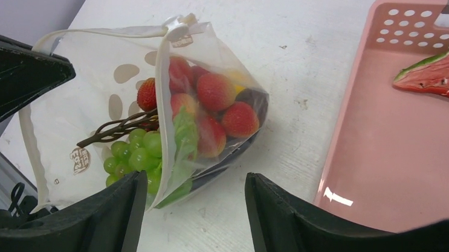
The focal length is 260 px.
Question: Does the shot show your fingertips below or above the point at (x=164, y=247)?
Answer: above

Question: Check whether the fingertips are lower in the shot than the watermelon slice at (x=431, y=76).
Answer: yes

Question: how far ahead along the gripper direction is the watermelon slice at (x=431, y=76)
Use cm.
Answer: 17 cm

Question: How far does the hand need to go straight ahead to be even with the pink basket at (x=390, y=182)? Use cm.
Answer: 8 cm

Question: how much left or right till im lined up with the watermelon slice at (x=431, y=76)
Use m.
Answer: 0.27 m to the right

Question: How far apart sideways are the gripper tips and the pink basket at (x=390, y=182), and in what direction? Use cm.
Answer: 23 cm to the right

